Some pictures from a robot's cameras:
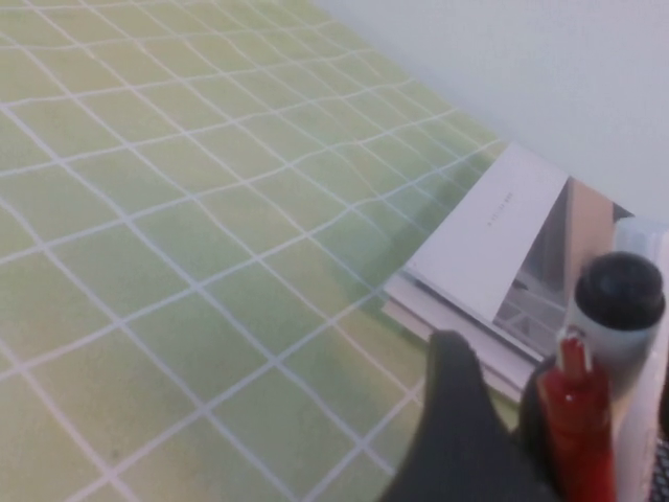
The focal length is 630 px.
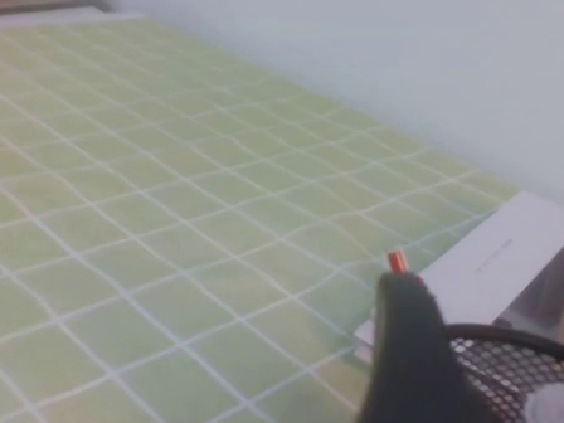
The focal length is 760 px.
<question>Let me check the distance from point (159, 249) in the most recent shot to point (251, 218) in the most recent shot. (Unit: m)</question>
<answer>Roughly 0.077 m in a straight line.</answer>
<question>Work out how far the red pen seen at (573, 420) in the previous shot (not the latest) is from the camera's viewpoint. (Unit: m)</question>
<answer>It's about 0.121 m away.</answer>
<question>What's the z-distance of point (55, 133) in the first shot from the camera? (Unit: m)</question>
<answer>Around 0.314 m.</answer>
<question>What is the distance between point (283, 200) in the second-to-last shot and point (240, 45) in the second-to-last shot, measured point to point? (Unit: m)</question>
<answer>About 0.186 m, straight-line.</answer>
